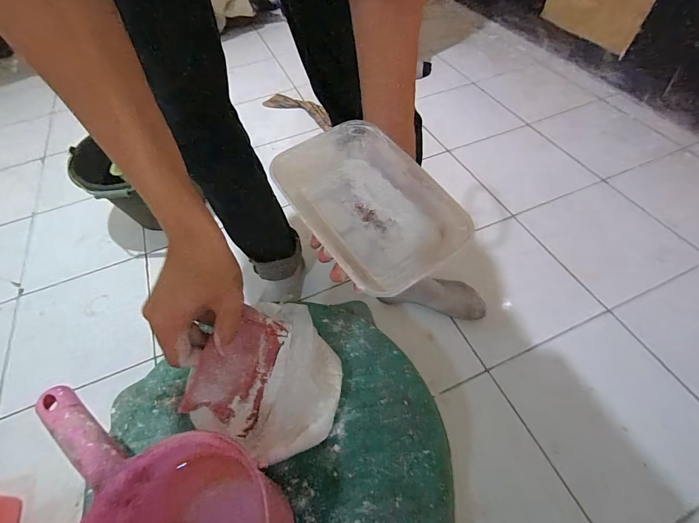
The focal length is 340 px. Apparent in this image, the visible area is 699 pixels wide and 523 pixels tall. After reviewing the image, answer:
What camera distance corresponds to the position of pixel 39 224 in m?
0.95

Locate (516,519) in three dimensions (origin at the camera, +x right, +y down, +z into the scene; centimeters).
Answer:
(25.4, 39.5, 51.2)

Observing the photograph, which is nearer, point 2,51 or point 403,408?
point 403,408

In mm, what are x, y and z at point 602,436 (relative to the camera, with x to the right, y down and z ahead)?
(415, 287, 550)

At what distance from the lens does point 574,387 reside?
1.965 feet

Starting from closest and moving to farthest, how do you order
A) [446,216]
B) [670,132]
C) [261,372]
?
[446,216] → [261,372] → [670,132]

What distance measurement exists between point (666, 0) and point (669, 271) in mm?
842

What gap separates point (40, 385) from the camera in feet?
2.23

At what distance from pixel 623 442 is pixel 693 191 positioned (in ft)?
2.45

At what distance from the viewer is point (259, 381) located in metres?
0.37

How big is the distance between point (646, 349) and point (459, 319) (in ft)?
1.12

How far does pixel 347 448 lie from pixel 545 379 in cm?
43.8

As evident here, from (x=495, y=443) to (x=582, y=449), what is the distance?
0.434 ft

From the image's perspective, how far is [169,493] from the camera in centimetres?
29.0

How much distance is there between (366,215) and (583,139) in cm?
123.4

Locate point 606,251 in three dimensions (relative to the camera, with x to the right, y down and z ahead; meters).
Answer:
(0.685, -0.026, 0.895)

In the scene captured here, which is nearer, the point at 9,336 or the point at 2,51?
the point at 9,336

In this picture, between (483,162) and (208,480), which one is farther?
(483,162)

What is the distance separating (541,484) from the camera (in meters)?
0.53

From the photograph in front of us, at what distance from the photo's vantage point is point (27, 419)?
0.66 meters

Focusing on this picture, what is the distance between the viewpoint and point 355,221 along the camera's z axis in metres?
0.34

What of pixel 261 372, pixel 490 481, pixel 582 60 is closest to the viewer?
pixel 261 372

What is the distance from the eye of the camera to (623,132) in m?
1.08
